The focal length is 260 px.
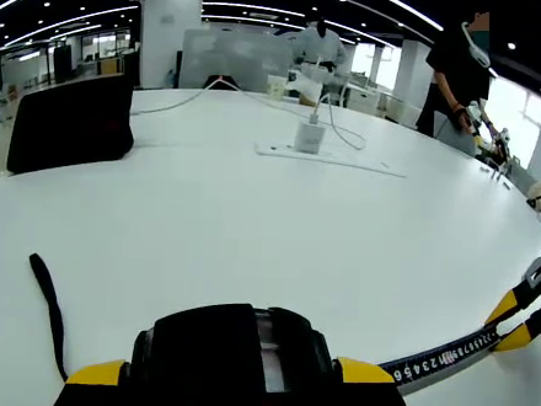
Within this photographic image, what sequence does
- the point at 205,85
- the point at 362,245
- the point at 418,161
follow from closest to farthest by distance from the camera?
the point at 362,245 → the point at 418,161 → the point at 205,85

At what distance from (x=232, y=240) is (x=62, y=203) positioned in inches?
8.81

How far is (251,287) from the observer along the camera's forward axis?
20.2 cm

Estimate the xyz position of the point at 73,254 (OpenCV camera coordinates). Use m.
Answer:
(-0.184, 0.042, 0.189)

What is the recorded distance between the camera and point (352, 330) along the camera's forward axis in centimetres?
18.1

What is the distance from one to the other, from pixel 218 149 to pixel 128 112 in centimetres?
16.5

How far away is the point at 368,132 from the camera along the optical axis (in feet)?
2.54

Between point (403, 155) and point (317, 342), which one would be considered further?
point (403, 155)

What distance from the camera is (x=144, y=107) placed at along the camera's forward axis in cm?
65.4

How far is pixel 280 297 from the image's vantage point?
0.20 m

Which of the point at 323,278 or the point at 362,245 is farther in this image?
the point at 362,245

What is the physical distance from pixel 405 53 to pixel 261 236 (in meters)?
6.66

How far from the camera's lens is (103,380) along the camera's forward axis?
0.06 m

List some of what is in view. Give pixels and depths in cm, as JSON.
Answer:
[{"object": "black case", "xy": [231, 375], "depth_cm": 6.5}]

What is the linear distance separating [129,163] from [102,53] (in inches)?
225.11

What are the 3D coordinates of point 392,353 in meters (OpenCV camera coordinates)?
(0.103, 0.114, 0.166)

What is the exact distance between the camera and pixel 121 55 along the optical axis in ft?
13.54

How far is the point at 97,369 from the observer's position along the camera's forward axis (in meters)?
0.07
